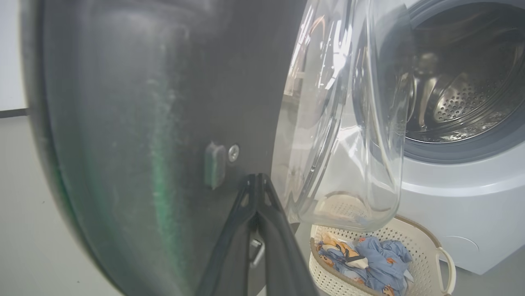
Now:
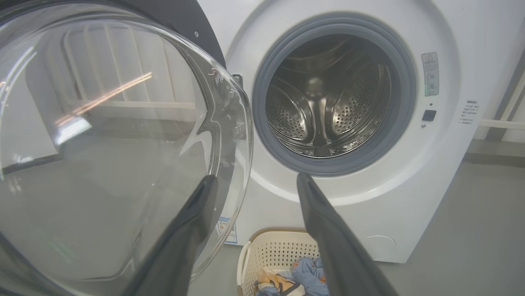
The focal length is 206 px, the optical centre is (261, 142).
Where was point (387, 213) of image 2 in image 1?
[478, 215]
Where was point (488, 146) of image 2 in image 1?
out of view
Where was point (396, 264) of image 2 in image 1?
[470, 273]
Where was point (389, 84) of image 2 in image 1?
[521, 73]
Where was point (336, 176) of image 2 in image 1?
[428, 164]
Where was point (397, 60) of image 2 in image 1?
out of view
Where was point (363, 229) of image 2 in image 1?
[443, 226]
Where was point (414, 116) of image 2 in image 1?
out of view
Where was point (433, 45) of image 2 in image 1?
out of view
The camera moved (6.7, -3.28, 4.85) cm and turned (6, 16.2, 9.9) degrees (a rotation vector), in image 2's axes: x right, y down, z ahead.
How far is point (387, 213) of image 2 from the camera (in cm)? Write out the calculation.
In image 1: (478, 215)
Lens distortion: too large to triangulate
Depth by eye: about 49.3 cm
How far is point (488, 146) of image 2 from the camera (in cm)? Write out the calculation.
In image 1: out of view, so can't triangulate
Depth by eye: about 108.4 cm
